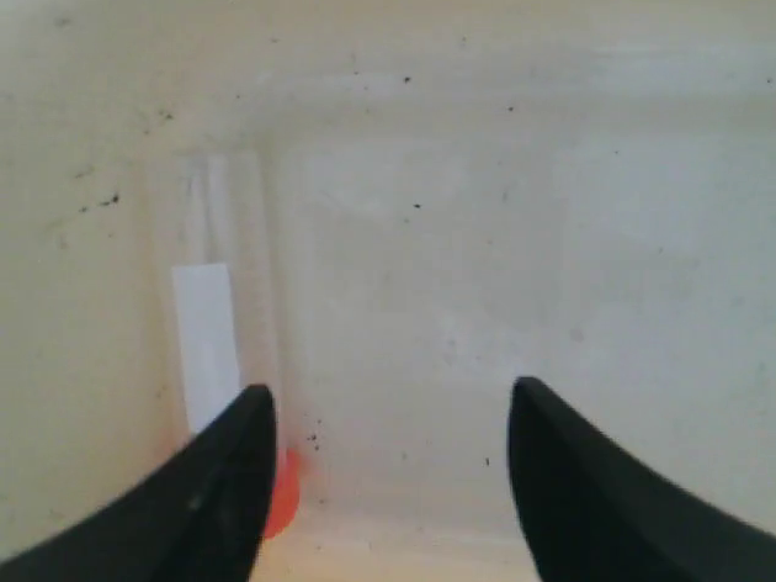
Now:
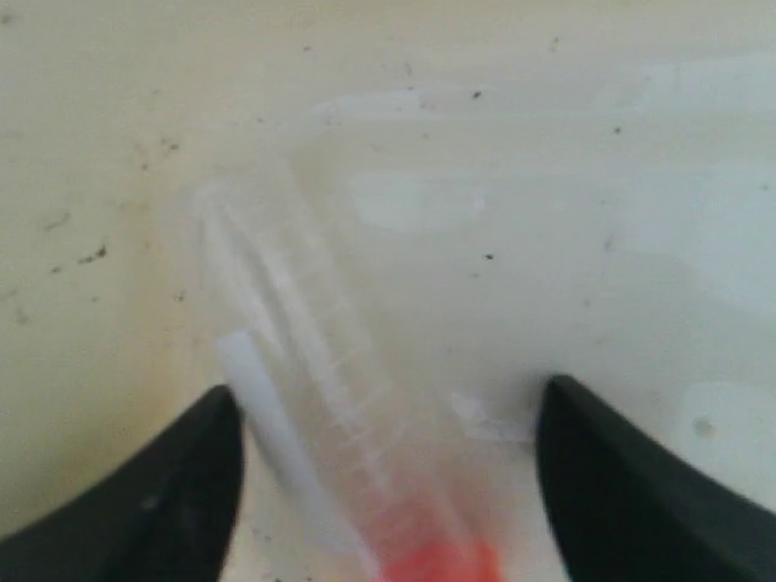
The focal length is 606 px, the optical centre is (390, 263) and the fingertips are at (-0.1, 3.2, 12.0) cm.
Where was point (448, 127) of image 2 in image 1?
[386, 104]
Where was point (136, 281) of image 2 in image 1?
[139, 223]
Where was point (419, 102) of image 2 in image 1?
[362, 85]
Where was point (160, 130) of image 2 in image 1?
[160, 103]
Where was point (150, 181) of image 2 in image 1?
[151, 144]
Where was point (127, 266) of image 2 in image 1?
[133, 211]
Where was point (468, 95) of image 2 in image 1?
[401, 79]
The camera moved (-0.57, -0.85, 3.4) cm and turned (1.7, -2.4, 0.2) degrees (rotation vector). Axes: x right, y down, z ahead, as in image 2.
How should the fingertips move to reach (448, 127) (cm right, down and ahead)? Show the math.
In image 1: (386, 104)
Lens distortion: small
With the camera's turn undone = (386, 104) rotated by (-1.7, 2.4, -0.2) degrees = (411, 123)
Shift in x = 411 - 448 = -37 px
Pixels from centre = 411 - 390 = 21 px
Depth = (focal length * move right - pixels from centre * move ahead) / shift = (606 * (-0.57) - 21 * 3.4) / (-37) = (-345.42 - 71.4) / (-37) = -416.82 / (-37) = 11.3 cm
Right of the camera = (x - centre x) * depth / focal length = (448 - 390) * 11.3 / 606 = 1.1 cm
Down from the camera = (y - centre y) * depth / focal length = (127 - 263) * 11.3 / 606 = -2.5 cm
From the fingertips = (right, down, depth) - fingertips = (1.1, -2.5, 11.3) - (-0.1, 3.2, 12.0) = (1.2, -5.7, -0.7) cm
Between the fingers? no
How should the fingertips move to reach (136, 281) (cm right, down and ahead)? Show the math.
In image 1: (139, 223)
Lens distortion: small
With the camera's turn undone = (139, 223) rotated by (-1.7, 2.4, -0.2) degrees = (168, 242)
Shift in y = 242 - 281 = -39 px
Pixels from centre = 242 - 263 = -21 px
Depth = (focal length * move down - pixels from centre * move ahead) / shift = (606 * (-0.85) - (-21) * 3.4) / (-39) = (-515.1 - (-71.4)) / (-39) = -443.7 / (-39) = 11.4 cm
Right of the camera = (x - centre x) * depth / focal length = (136 - 390) * 11.4 / 606 = -4.8 cm
Down from the camera = (y - centre y) * depth / focal length = (281 - 263) * 11.4 / 606 = 0.3 cm
From the fingertips = (right, down, depth) - fingertips = (-4.8, 0.3, 11.4) - (-0.1, 3.2, 12.0) = (-4.7, -2.9, -0.6) cm
Between the fingers? no
